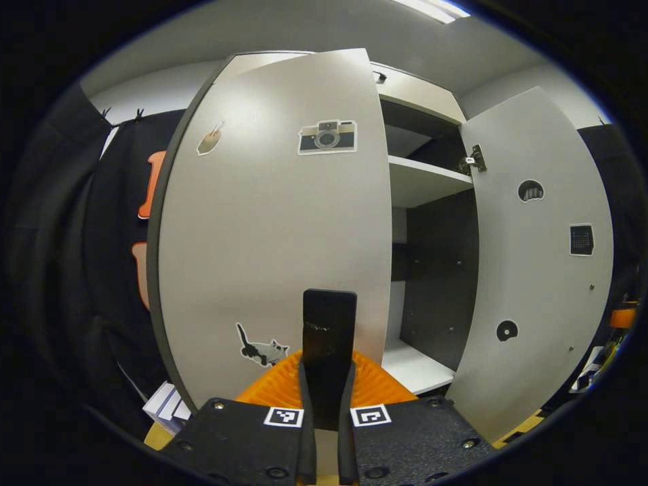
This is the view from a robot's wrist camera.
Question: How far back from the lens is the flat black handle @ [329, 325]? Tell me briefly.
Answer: Somewhere near 5.1 inches.

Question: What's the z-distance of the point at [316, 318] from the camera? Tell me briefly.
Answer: About 5.2 inches.

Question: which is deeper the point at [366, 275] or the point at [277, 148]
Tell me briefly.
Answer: the point at [277, 148]

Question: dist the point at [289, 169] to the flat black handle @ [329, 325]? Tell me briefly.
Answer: approx 6.6 inches

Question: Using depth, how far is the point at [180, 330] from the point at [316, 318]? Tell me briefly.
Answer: ~7.5 inches

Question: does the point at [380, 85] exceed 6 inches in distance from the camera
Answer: yes

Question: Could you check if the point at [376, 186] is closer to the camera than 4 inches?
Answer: no

